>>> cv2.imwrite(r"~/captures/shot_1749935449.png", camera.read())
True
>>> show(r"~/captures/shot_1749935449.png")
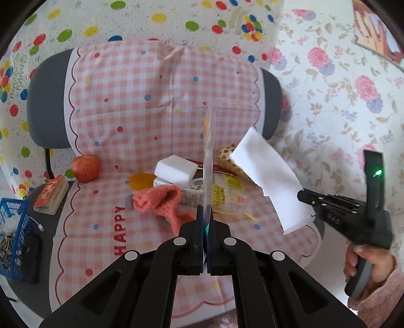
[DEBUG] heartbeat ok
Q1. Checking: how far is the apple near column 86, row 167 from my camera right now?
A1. 304 mm.

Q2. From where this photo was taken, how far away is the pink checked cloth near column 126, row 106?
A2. 301 mm.

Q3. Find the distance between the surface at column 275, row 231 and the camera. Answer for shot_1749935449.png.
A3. 301 mm.

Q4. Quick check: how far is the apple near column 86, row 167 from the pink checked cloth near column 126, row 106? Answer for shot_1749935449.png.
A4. 180 mm.

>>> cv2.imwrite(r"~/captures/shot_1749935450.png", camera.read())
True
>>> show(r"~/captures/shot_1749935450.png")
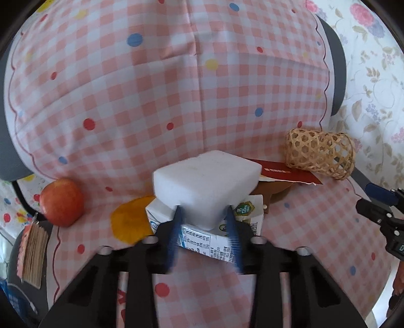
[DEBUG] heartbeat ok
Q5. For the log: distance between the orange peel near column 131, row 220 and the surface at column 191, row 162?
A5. 107 mm.

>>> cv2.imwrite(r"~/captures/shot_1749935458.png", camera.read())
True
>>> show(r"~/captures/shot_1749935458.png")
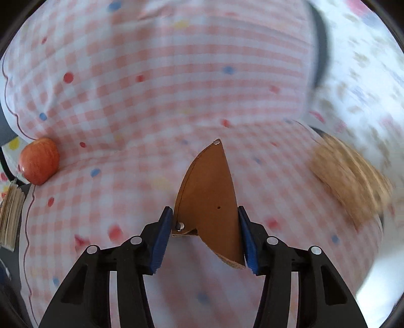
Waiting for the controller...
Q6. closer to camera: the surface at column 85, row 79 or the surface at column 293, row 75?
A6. The surface at column 85, row 79.

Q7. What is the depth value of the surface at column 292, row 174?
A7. 199 mm.

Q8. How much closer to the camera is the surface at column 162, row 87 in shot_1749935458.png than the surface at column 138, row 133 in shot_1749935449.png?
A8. 162 mm.

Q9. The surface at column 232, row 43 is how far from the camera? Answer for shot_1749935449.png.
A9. 466 mm.

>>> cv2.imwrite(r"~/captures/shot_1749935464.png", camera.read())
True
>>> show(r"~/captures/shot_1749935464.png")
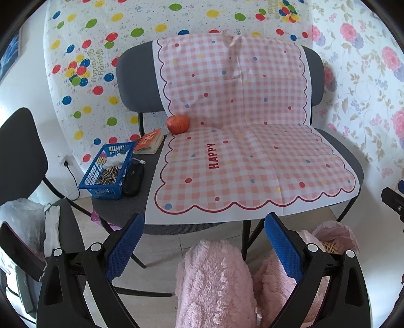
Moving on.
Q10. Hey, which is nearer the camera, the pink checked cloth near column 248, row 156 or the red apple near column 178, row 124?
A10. The pink checked cloth.

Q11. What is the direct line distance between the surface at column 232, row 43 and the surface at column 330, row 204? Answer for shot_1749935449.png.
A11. 651 mm.

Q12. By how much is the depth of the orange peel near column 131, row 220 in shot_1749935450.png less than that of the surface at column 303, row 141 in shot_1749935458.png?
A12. 88 mm.

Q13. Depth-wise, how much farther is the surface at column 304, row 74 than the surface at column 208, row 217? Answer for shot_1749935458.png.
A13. 129 mm.

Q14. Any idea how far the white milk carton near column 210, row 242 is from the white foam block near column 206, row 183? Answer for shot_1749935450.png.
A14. 49 mm.

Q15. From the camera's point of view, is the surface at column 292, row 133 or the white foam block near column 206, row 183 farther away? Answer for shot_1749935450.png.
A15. The surface at column 292, row 133.

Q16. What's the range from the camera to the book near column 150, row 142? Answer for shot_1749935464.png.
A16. 441 mm.

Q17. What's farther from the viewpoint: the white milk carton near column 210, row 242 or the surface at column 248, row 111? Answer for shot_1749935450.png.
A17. The surface at column 248, row 111.

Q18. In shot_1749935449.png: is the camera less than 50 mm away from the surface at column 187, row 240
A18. No.

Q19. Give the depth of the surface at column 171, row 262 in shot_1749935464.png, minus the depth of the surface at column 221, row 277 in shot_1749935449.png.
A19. 471 mm.

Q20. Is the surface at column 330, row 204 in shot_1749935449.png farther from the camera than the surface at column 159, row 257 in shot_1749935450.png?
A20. Yes.

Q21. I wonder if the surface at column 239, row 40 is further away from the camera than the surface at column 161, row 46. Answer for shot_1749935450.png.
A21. Yes.

